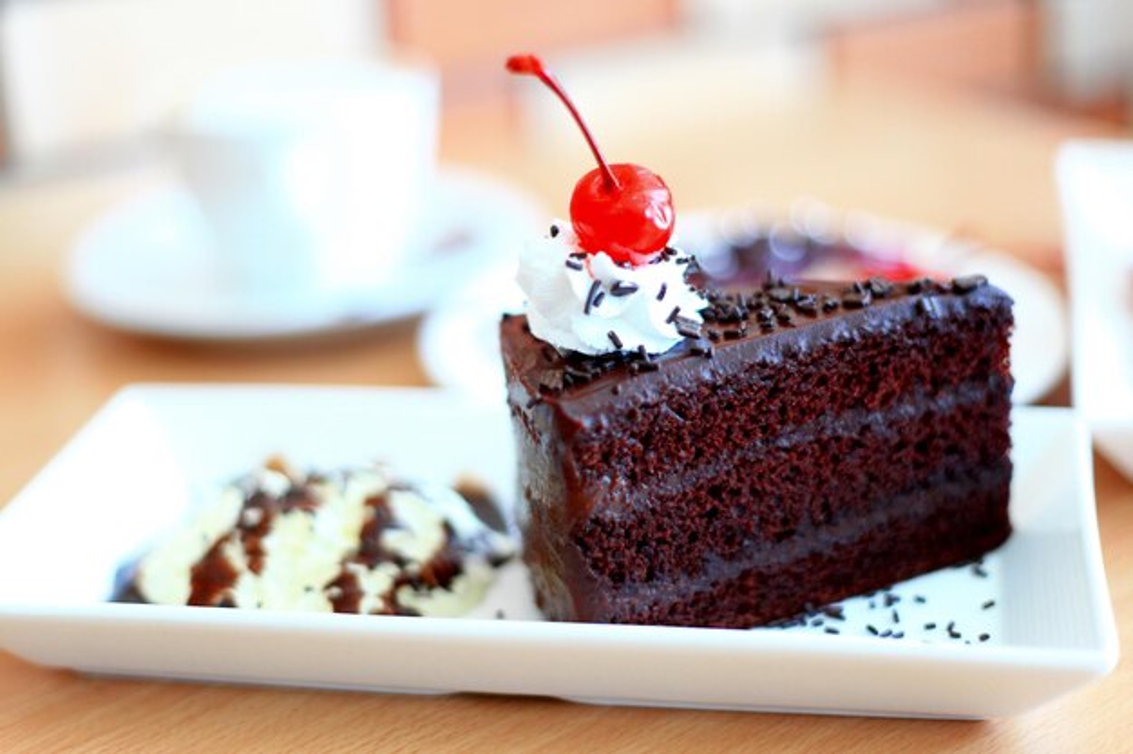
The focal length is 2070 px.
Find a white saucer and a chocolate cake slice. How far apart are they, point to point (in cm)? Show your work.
White saucer: pixel (495, 292), depth ≈ 57.5 cm
Chocolate cake slice: pixel (766, 451), depth ≈ 42.9 cm
Difference across the image ≈ 7.3 cm
Depth difference = 57.5 - 42.9 = 14.6 cm
Total distance = √(difference across the image² + depth difference²) = √(7.3² + 14.6²) = 16.3 cm
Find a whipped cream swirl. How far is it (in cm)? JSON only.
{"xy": [603, 297], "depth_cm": 41.1}
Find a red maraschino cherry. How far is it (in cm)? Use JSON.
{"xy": [610, 192], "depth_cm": 41.4}
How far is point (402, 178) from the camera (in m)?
0.600
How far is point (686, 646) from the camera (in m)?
0.378
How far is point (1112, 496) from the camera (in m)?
0.462
